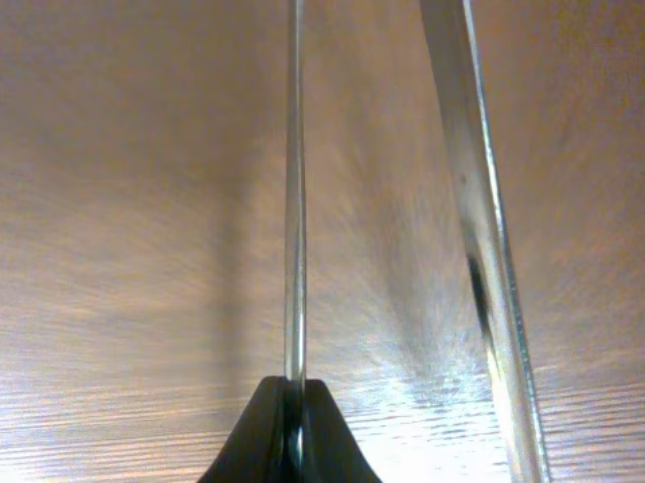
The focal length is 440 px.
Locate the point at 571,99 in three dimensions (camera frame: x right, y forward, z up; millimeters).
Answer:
(68, 124, 39)

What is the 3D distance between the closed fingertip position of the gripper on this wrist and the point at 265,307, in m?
0.041

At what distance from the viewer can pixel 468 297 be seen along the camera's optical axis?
132 millimetres

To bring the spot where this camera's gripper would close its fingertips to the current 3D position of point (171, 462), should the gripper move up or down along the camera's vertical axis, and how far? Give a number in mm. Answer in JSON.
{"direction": "down", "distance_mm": 39}

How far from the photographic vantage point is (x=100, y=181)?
4.88 inches

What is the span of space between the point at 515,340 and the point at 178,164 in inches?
4.44

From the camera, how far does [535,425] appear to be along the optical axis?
14.0 cm

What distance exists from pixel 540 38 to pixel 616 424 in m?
0.118

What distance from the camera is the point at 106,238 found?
127 millimetres

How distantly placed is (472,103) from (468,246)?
0.131 ft

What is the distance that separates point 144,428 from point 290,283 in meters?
0.069

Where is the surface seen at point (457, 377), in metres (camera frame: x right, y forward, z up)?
(0.041, 0.137, -0.042)

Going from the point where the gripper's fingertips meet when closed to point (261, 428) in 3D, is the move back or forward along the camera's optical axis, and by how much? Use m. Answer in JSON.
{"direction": "back", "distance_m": 0.026}

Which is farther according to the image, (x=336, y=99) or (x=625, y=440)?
(x=625, y=440)

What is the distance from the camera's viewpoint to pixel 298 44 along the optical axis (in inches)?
4.67

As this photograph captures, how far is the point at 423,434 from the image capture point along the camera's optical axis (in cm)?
14.0

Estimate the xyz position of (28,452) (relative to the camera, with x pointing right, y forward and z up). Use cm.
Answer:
(-9.9, 13.9, -7.1)

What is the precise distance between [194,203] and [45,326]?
63 millimetres

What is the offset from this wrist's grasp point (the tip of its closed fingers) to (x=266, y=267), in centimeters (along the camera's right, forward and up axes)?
(-0.9, 3.5, 2.7)

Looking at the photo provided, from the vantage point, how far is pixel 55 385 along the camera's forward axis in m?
0.135

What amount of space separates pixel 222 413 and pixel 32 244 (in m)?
0.079

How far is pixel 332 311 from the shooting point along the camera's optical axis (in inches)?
5.21

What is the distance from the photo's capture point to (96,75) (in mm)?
119
